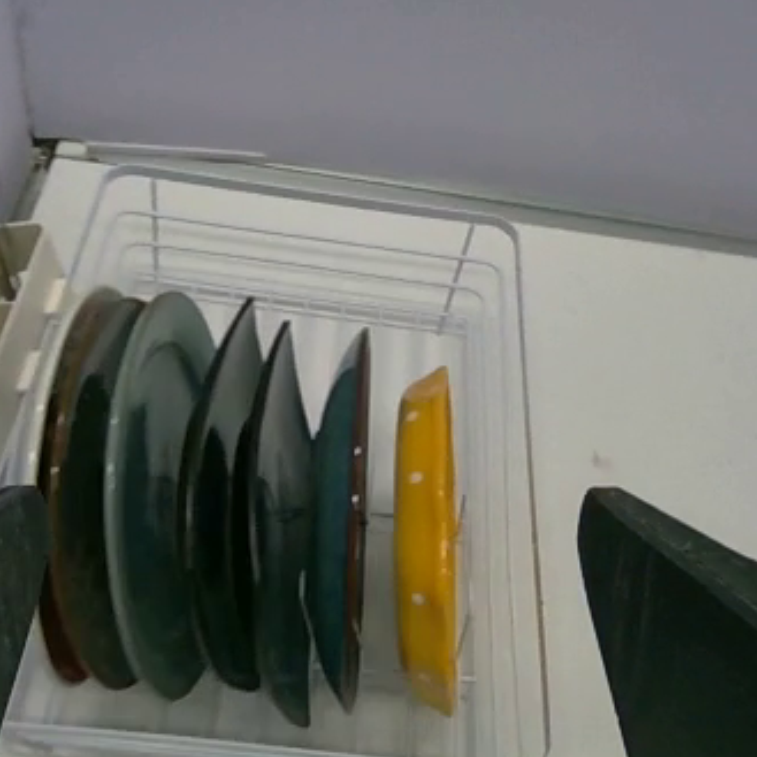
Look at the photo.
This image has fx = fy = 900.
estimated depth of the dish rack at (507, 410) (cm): 70.2
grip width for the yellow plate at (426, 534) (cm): 3.0
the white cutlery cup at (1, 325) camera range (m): 0.537
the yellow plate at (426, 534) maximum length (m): 0.170
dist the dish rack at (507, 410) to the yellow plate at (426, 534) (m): 0.305
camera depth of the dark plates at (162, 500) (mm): 428
